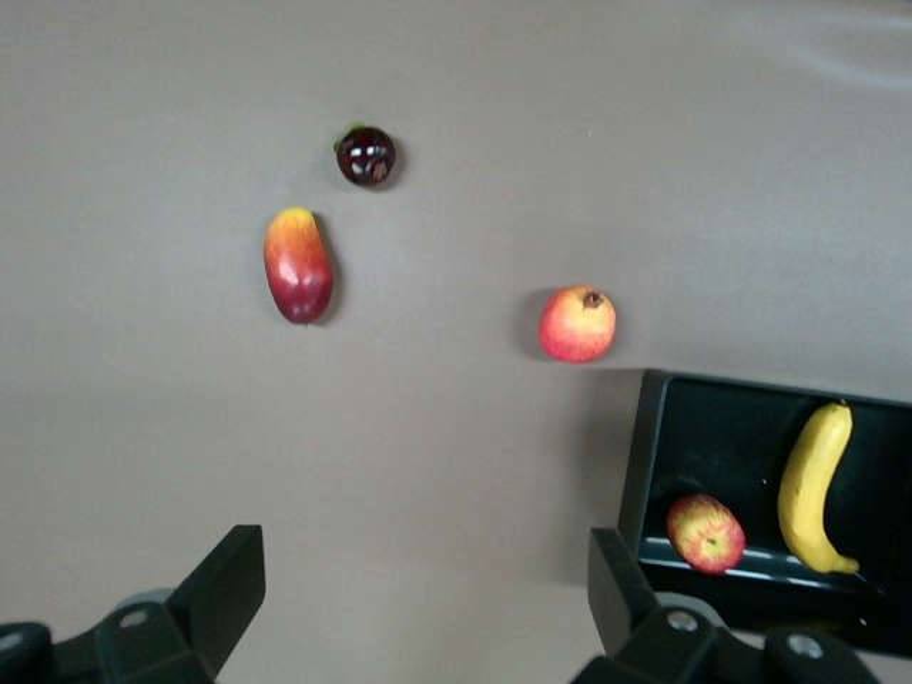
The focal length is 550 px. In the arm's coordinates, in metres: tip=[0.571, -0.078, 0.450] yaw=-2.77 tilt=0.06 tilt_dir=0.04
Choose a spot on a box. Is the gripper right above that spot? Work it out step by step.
Box: at (647, 456)
Where the gripper would land: (476, 376)
Gap right in the picture ≈ 0.169 m
Gap up in the picture ≈ -0.072 m
Picture right, in the arm's axes = (cos(yaw), sin(yaw)) = (cos(-2.77), sin(-2.77)) = (-0.932, -0.363)
Picture up, in the arm's axes = (-sin(yaw), cos(yaw)) = (0.363, -0.932)
Move = gap right · picture right + gap up · picture up = 0.169 · (-0.932, -0.363) + (-0.072) · (0.363, -0.932) = (-0.184, 0.006) m
Goal = tip + move = (0.571, -0.078) + (-0.184, 0.006) = (0.387, -0.072) m
Distance to move = √((-0.184)² + 0.006²) = 0.184 m
Lined up (within 0.02 m)? 0.184 ≥ 0.02, so no
